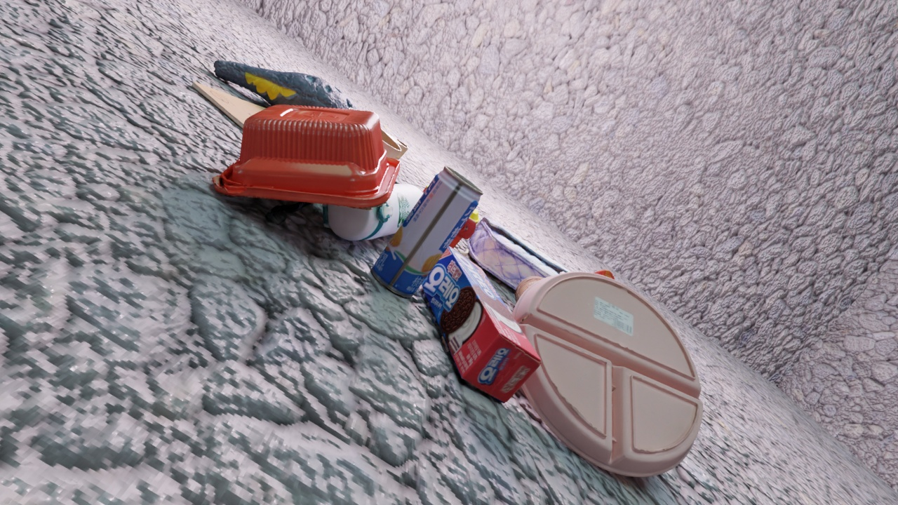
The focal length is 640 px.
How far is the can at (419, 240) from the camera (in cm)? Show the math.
Opposite edges: (465, 177), (387, 288)
Physical span across the view ≈ 14.0 cm
Apparent span = √((465 − 387)² + (288 − 177)²) = 136 px
Distance from the camera = focal length × physical span / apparent span = 640 × 14.0 / 136 = 65.9 cm
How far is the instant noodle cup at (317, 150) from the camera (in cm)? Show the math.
Opposite edges: (215, 176), (390, 194)
Physical span across the view ≈ 17.7 cm
Apparent span = √((390 − 215)² + (194 − 176)²) = 176 px
Distance from the camera = focal length × physical span / apparent span = 640 × 17.7 / 176 = 64.4 cm
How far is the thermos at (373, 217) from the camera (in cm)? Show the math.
Opposite edges: (323, 221), (422, 191)
Physical span across the view ≈ 12.6 cm
Apparent span = √((422 − 323)² + (221 − 191)²) = 103 px
Distance from the camera = focal length × physical span / apparent span = 640 × 12.6 / 103 = 78.3 cm
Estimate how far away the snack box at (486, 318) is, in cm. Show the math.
Opposite edges: (435, 263), (515, 392)
Physical span across the view ≈ 15.4 cm
Apparent span = √((515 − 435)² + (392 − 263)²) = 152 px
Distance from the camera = focal length × physical span / apparent span = 640 × 15.4 / 152 = 64.8 cm
